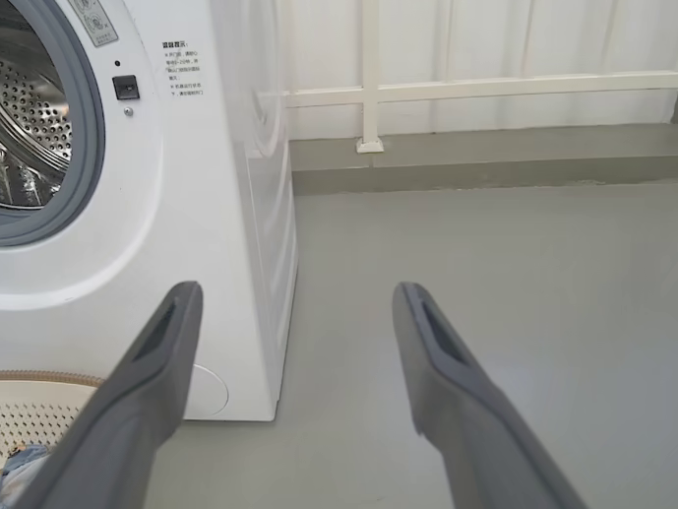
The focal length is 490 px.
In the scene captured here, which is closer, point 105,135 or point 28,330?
point 105,135

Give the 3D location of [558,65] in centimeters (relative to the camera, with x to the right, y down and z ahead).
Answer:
(51.7, -45.0, 119.0)

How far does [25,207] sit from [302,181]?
730 mm

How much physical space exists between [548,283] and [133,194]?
0.703 m

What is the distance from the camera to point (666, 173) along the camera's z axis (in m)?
1.188

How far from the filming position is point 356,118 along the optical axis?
1277mm

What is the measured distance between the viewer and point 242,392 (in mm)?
579

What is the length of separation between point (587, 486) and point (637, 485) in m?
0.052

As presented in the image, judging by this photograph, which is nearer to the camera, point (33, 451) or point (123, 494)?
point (123, 494)

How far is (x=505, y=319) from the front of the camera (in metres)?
0.799

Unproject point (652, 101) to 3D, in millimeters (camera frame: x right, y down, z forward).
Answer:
(801, -393, 1311)

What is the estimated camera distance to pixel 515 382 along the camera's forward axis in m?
0.692

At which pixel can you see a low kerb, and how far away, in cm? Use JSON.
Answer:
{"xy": [586, 156], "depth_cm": 118.6}

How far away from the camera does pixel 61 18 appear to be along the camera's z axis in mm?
367

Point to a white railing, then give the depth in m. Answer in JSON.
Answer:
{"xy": [537, 81], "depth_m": 1.152}

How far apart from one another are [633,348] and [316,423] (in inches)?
18.07

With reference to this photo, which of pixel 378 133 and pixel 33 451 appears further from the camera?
pixel 378 133

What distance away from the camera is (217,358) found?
54.9cm

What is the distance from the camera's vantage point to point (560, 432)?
62.5 centimetres
